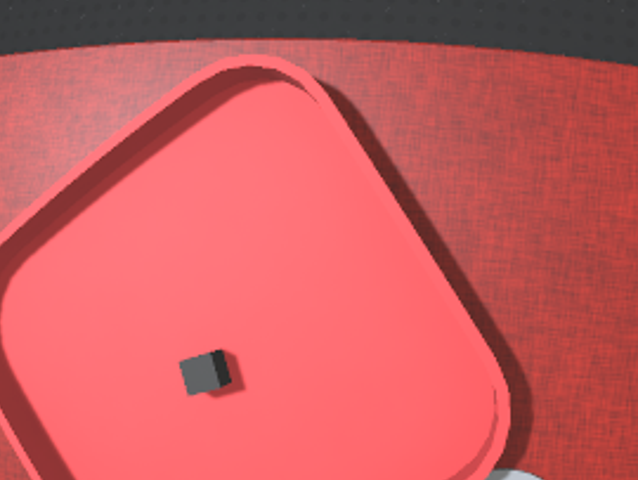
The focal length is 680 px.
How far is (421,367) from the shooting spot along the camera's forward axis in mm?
399

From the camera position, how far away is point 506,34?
1295 mm

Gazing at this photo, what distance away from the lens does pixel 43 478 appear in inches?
16.38

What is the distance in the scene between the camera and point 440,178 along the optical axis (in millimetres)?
406

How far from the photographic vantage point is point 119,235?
0.442 metres

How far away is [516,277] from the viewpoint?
0.394 metres

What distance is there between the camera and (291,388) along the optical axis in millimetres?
413

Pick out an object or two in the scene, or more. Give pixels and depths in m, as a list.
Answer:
- cube (204, 372): 0.401 m
- tray (296, 332): 0.415 m

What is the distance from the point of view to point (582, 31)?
49.86 inches

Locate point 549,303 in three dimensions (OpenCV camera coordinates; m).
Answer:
(0.138, 0.037, 0.389)
